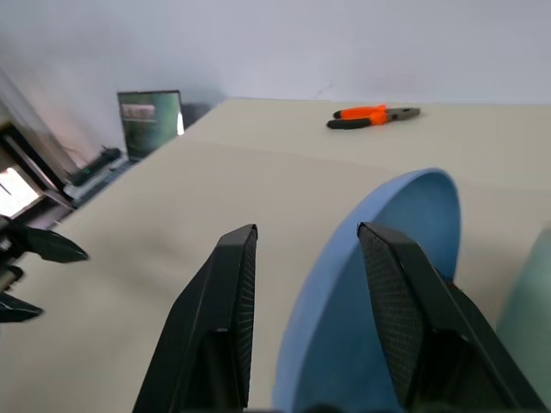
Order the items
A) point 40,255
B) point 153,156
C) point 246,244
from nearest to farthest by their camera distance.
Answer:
point 246,244
point 40,255
point 153,156

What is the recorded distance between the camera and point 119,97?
1026mm

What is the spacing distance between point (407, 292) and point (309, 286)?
0.167 ft

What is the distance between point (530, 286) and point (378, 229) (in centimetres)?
28.4

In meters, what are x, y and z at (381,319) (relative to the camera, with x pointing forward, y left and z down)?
(0.083, -0.027, 0.028)

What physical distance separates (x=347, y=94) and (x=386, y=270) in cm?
60.9

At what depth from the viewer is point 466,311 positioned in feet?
0.212

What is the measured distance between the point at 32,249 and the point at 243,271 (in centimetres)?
29.6

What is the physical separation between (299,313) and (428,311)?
0.186 ft

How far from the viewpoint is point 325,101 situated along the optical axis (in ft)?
2.158

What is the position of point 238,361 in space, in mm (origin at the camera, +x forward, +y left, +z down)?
(65, 7, 30)

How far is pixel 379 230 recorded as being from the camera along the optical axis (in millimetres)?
89

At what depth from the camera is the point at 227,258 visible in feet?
0.249

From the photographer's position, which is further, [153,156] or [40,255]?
[153,156]

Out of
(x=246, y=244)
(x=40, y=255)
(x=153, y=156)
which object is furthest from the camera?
(x=153, y=156)

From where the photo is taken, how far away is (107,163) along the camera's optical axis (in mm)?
1134

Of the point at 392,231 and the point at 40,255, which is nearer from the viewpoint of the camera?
the point at 392,231

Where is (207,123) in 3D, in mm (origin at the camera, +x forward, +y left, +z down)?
(762, 144, -188)

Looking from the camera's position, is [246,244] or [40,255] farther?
[40,255]

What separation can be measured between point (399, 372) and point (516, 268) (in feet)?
0.985

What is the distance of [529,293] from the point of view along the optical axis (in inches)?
11.16

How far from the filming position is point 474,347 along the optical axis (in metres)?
0.060

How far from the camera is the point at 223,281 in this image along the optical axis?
0.070m
